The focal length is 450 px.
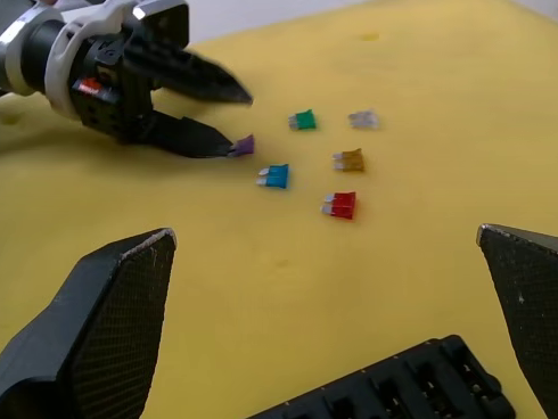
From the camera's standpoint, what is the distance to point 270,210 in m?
0.25

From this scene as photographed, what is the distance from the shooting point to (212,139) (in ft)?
0.97

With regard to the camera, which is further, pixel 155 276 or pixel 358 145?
pixel 358 145

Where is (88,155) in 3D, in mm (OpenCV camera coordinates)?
(-127, -36, 298)

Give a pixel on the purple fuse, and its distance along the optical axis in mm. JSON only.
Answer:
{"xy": [244, 144], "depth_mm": 295}

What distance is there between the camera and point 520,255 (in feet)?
0.28

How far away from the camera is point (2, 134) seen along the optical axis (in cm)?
32.3

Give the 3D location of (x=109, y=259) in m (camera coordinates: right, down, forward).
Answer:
(-0.028, 0.008, 0.075)

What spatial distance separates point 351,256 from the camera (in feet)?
0.74

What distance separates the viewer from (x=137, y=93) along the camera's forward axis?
0.27 meters

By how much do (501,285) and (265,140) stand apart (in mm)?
220

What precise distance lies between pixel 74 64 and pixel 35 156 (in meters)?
0.08

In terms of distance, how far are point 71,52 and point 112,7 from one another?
0.04 meters

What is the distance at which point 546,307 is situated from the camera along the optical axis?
0.08m

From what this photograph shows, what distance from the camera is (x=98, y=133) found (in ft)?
1.03

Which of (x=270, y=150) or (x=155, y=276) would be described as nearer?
(x=155, y=276)

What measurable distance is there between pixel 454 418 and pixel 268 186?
162mm

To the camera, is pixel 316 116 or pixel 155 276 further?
pixel 316 116
